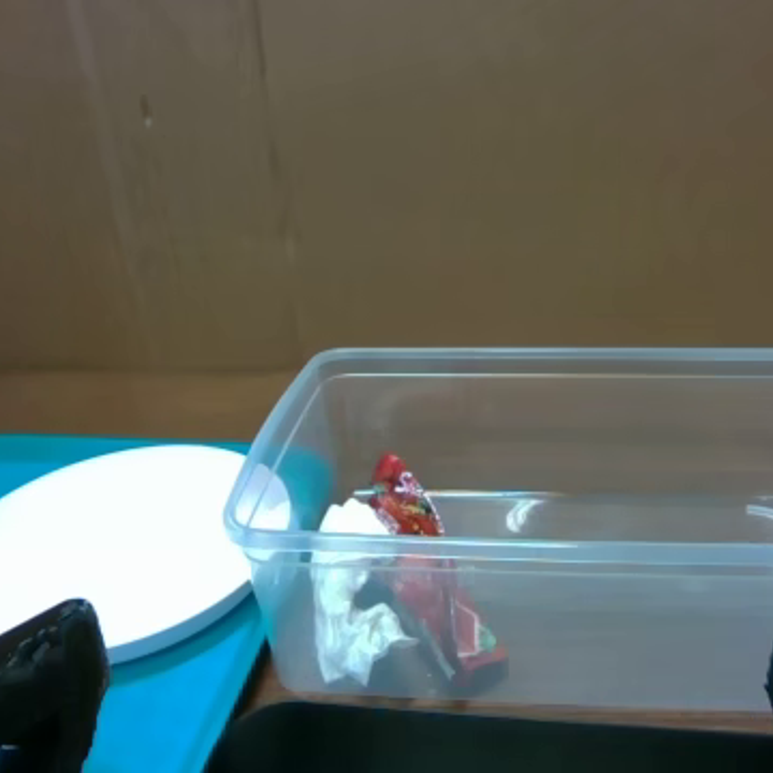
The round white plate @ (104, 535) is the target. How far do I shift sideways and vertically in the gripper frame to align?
19.7 cm to the left / 18.1 cm down.
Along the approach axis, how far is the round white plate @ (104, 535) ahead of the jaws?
26.3 cm.
